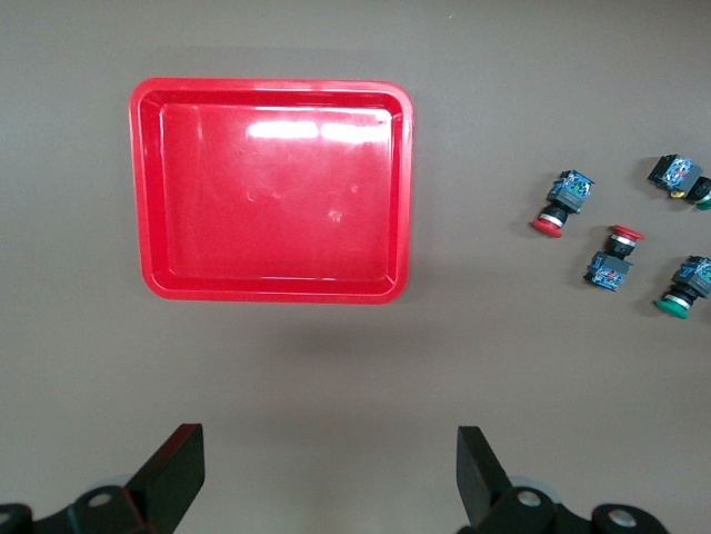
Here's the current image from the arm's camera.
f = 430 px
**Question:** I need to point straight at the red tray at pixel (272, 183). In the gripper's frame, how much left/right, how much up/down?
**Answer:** 9.8cm to the left, 14.0cm up

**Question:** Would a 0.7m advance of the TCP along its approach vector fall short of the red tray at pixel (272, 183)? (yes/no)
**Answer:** no

